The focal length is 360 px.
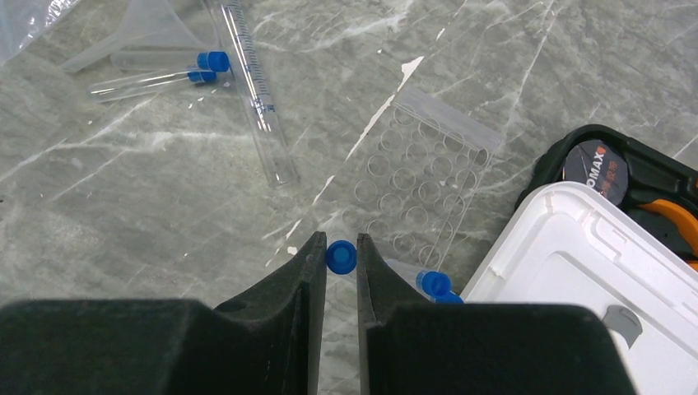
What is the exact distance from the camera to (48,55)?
0.795ft

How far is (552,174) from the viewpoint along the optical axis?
24.9 centimetres

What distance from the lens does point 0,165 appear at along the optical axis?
0.772 ft

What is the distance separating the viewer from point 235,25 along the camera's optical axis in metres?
0.243

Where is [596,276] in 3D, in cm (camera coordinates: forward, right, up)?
(23.6, 16.1, -5.4)

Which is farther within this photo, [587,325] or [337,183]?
[337,183]

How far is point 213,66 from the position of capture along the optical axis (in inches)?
8.93

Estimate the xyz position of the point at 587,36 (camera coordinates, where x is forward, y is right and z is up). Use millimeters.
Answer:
(293, 192, 132)

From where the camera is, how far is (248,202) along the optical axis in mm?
253

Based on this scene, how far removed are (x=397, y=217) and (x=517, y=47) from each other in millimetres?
169

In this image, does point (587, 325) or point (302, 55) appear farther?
point (302, 55)

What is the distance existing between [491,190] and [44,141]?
32.0 cm

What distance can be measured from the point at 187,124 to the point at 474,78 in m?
0.218

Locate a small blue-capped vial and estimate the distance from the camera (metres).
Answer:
(341, 257), 0.137 metres

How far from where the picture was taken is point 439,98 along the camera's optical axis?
0.900ft

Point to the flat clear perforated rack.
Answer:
(420,189)

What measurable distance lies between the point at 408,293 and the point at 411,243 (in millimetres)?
184

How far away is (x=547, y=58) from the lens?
287 mm

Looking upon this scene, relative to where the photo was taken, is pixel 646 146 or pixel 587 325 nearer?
pixel 587 325
